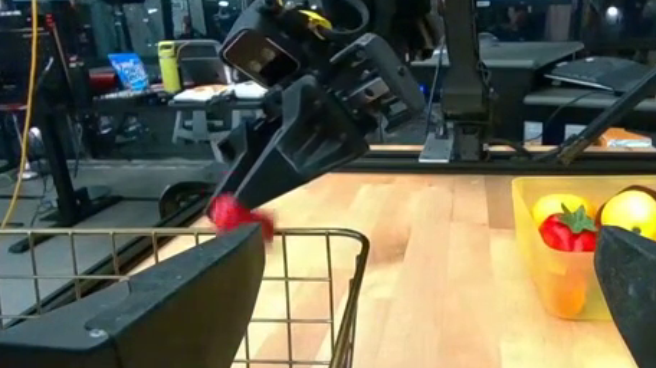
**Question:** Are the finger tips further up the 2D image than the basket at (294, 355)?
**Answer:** yes

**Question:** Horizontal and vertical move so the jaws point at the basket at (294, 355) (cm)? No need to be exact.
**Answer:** left: 9 cm, then down: 21 cm

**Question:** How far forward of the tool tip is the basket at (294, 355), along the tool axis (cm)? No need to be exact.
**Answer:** 19 cm

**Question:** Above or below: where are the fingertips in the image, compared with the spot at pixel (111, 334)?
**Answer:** above

